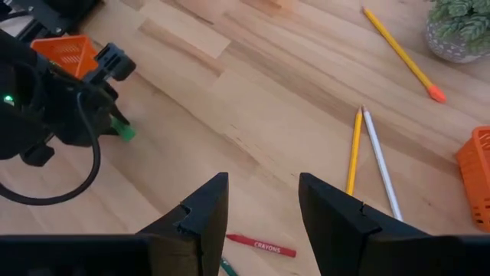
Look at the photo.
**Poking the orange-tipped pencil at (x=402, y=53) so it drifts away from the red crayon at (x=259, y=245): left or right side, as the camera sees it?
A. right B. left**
B

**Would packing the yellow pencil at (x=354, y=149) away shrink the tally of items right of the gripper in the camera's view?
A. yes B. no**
A

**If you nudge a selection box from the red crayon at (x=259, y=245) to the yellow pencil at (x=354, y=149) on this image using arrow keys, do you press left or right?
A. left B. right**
B

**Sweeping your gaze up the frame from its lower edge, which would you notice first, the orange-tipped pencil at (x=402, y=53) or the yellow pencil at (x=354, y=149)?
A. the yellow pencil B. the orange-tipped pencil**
A

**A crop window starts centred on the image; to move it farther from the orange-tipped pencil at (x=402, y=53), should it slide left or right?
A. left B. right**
A

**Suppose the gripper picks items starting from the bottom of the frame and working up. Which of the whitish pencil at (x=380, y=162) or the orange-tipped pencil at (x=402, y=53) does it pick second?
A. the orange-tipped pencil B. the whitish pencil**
A

